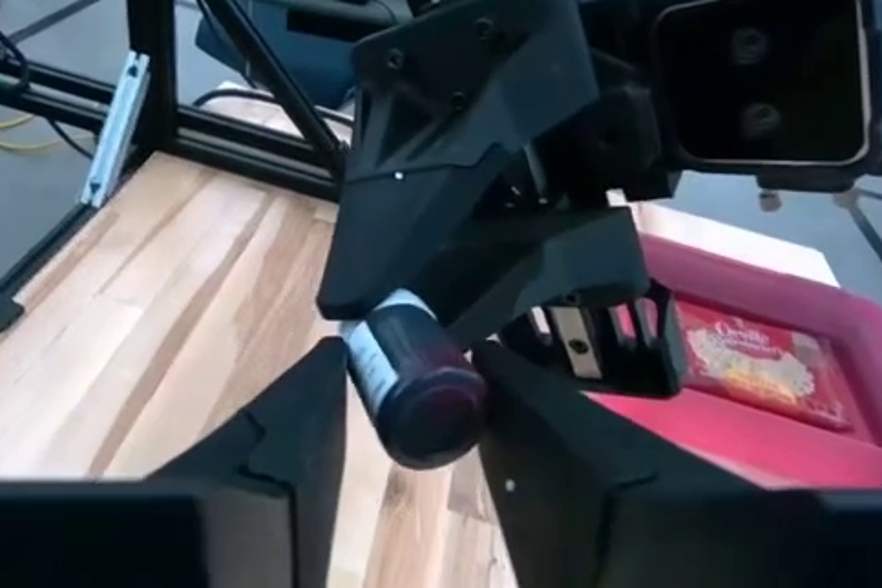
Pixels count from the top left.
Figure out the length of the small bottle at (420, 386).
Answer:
2.9 centimeters.
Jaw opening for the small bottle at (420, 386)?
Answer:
1.7 centimeters.
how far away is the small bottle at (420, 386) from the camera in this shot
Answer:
8.9 centimeters.
